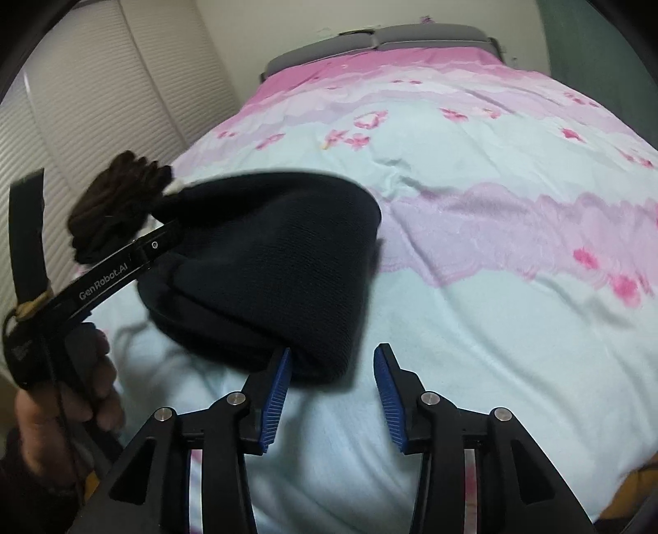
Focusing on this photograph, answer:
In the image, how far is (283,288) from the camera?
5.26 inches

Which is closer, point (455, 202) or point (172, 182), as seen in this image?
point (455, 202)

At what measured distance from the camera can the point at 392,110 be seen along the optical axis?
1.136 ft

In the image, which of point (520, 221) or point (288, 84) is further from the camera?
point (288, 84)

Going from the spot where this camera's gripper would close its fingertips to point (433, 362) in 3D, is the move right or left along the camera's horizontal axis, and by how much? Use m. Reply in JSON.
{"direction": "right", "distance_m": 0.059}

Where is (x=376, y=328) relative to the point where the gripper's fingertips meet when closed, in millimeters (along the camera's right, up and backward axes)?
(29, 5, -40)

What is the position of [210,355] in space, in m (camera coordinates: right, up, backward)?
(-0.092, -0.054, -0.169)

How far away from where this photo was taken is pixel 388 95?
432 millimetres

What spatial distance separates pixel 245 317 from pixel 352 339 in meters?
0.059

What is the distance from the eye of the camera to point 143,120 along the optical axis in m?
1.031

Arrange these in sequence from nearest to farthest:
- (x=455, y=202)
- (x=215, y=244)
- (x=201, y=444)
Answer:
1. (x=201, y=444)
2. (x=215, y=244)
3. (x=455, y=202)

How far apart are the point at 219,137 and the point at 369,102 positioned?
1.800 ft

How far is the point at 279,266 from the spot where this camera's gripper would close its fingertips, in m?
0.056

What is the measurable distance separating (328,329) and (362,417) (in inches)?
2.00

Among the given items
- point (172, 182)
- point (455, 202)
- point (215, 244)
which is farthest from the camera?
point (172, 182)

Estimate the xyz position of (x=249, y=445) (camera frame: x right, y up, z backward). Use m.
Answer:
(-0.025, -0.049, -0.061)

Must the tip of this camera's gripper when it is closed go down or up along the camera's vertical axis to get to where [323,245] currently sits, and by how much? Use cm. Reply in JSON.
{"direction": "up", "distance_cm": 5.9}

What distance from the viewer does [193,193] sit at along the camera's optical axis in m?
0.182

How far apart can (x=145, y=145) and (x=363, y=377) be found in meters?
1.807

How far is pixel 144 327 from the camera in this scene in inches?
8.13

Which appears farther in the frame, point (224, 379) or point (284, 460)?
point (224, 379)

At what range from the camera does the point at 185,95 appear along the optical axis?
129.0 centimetres

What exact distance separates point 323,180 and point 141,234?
485 millimetres

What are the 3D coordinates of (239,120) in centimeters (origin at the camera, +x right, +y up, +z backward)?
(-41.4, 71.8, -89.6)

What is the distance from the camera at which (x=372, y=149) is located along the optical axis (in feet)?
1.055

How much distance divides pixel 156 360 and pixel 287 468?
0.477 ft

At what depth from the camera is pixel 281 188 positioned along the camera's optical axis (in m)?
0.175
